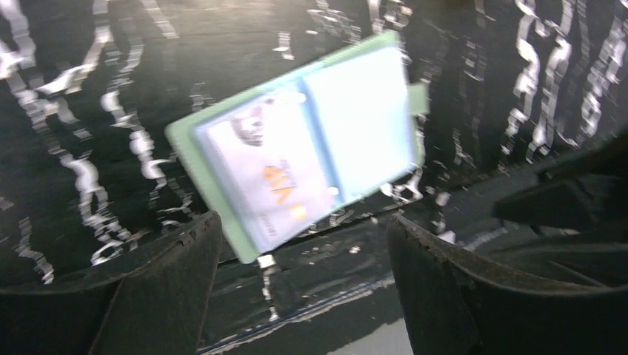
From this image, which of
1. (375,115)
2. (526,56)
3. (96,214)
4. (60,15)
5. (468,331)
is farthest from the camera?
(526,56)

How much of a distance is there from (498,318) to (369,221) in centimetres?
20.0

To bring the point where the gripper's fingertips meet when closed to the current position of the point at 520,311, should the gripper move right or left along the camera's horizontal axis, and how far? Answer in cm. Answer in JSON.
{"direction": "right", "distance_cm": 4.1}

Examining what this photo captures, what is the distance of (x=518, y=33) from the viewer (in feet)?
0.854

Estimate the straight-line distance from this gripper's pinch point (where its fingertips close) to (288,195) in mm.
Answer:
63

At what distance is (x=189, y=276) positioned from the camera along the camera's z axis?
0.361 feet

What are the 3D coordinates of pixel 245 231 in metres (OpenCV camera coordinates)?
(-0.041, 0.033, 0.208)

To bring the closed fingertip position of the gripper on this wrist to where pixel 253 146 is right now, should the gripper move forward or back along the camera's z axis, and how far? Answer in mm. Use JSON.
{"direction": "forward", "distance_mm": 43}

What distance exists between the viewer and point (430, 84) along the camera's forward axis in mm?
242

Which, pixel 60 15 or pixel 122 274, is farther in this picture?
pixel 60 15

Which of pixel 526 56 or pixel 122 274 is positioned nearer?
pixel 122 274

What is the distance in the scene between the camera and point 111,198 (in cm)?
18.2

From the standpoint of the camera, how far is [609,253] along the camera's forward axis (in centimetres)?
17.2

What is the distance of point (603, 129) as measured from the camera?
0.346 m

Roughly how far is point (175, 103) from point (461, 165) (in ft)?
0.765

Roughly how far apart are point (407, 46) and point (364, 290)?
200mm

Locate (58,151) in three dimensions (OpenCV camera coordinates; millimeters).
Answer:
(-131, -15, 166)

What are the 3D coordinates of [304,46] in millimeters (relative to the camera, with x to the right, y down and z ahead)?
(-2, -83, 198)

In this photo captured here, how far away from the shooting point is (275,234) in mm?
215

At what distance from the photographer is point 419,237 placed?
109mm

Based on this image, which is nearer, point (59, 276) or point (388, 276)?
point (59, 276)

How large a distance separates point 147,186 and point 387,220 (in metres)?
0.184

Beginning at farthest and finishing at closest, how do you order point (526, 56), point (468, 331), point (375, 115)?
point (526, 56)
point (375, 115)
point (468, 331)

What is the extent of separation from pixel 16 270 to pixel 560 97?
442 mm

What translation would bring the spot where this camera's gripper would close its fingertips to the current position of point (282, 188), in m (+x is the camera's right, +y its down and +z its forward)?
(-0.014, -0.013, 0.058)

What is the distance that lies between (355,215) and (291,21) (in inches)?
5.75

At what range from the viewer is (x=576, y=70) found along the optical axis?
0.986ft
